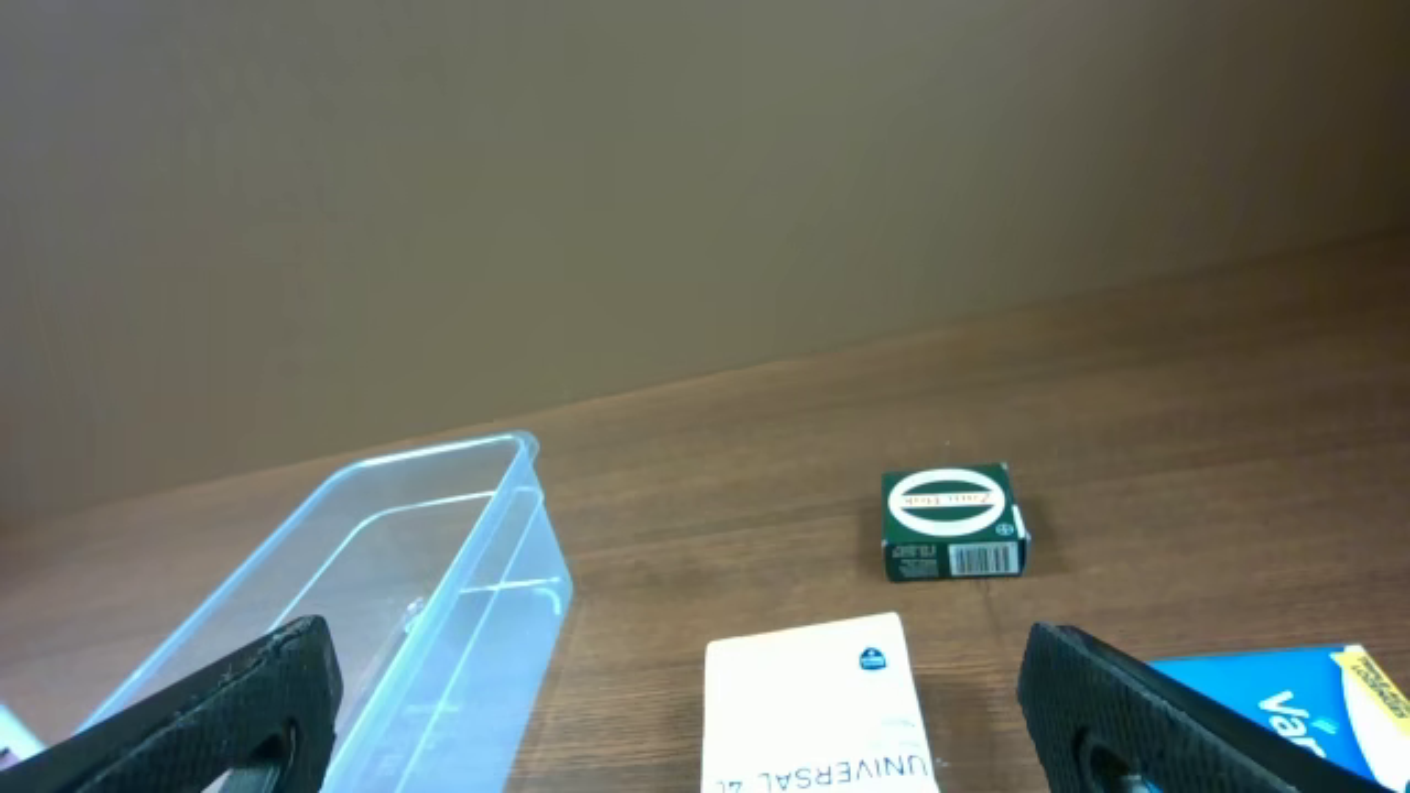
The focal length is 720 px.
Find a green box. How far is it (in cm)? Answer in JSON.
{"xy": [950, 523], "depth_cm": 35.1}
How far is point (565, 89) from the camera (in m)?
0.53
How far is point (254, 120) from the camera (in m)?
0.56
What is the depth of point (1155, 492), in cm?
36.6
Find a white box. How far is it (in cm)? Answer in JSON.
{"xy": [816, 710], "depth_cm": 25.5}
